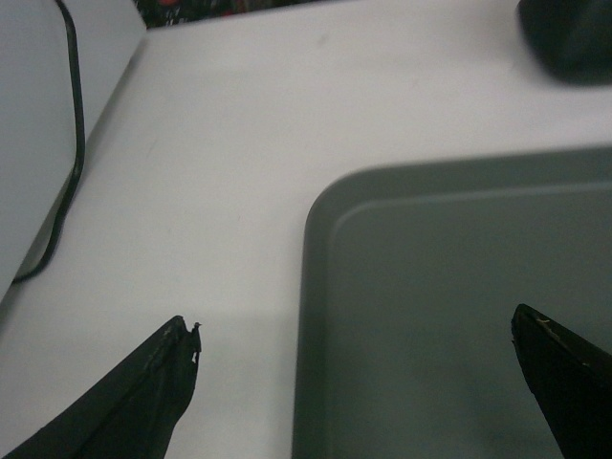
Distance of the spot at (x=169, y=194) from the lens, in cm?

Roughly 23.1cm.

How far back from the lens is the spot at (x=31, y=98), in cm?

The spot at (x=31, y=98) sits about 21.4cm away.

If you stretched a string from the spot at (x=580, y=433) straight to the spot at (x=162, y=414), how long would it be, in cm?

I'd say 8.8cm.

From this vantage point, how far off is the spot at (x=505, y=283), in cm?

15.8cm or so.

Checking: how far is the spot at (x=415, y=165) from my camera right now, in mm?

Estimated at 185mm.

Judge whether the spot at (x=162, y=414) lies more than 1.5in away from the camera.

yes

